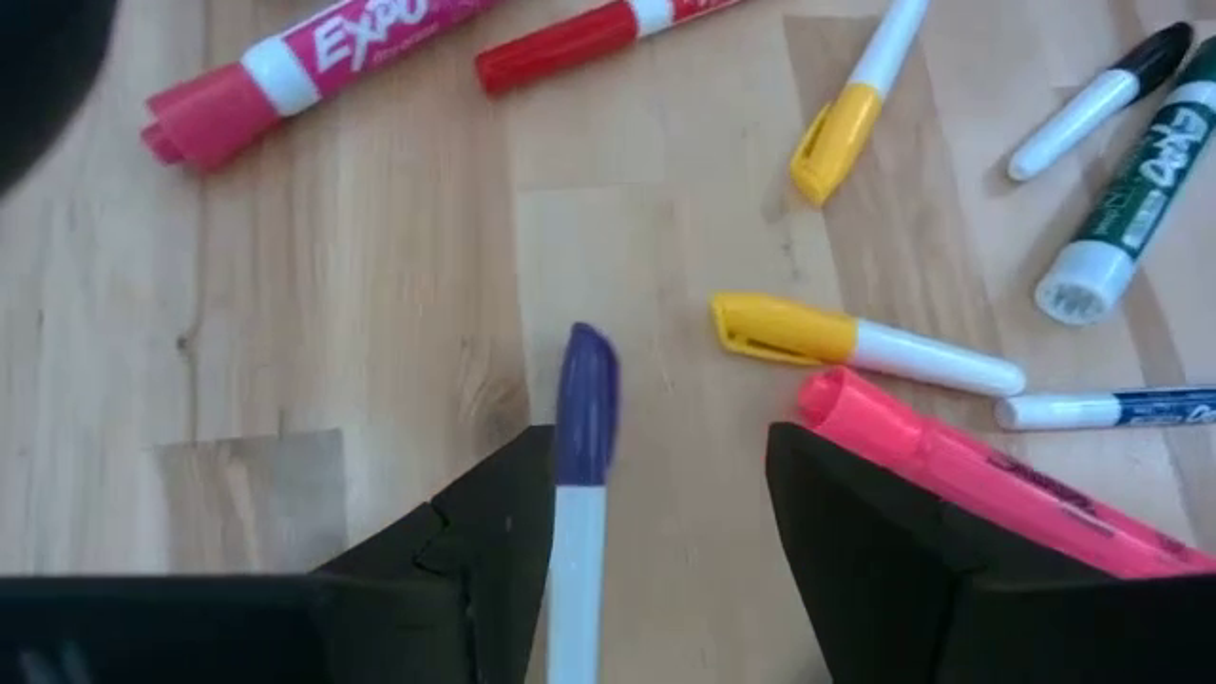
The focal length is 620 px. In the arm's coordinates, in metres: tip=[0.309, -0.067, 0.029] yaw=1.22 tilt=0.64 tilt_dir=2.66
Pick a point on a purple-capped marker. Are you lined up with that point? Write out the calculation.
Purple-capped marker: pixel (578, 456)
Where the gripper would land, going straight down: (637, 475)
Gap right in the image ≈ -0.015 m
Gap up in the image ≈ 0.003 m
Image right, in the arm's axes = (cos(yaw), sin(yaw)) = (cos(1.22), sin(1.22)) = (0.344, 0.939)
Image up, in the arm's axes = (-sin(yaw), cos(yaw)) = (-0.939, 0.344)
Move = gap right * image right + gap up * image up = -0.015 * (0.344, 0.939) + 0.003 * (-0.939, 0.344) = (-0.008, -0.013) m
Goal = tip + move = (0.309, -0.067) + (-0.008, -0.013) = (0.301, -0.080) m
Length of the move = sqrt((-0.008)^2 + (-0.013)^2) = 0.015 m
Lined up (within 0.02 m)? 0.015 < 0.02, so yes
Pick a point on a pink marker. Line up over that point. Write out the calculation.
Pink marker: pixel (950, 474)
Where the gripper would land, going straight down: (637, 475)
Gap right in the image ≈ 0.075 m
Gap up in the image ≈ 0.000 m
Image right, in the arm's axes = (cos(yaw), sin(yaw)) = (cos(1.22), sin(1.22)) = (0.344, 0.939)
Image up, in the arm's axes = (-sin(yaw), cos(yaw)) = (-0.939, 0.344)
Move = gap right * image right + gap up * image up = 0.075 * (0.344, 0.939) + 0.000 * (-0.939, 0.344) = (0.026, 0.070) m
Goal = tip + move = (0.309, -0.067) + (0.026, 0.070) = (0.335, 0.003) m
Length of the move = sqrt(0.026^2 + 0.070^2) = 0.075 m
Lined up already (within 0.02 m)? 0.075 >= 0.02, so no
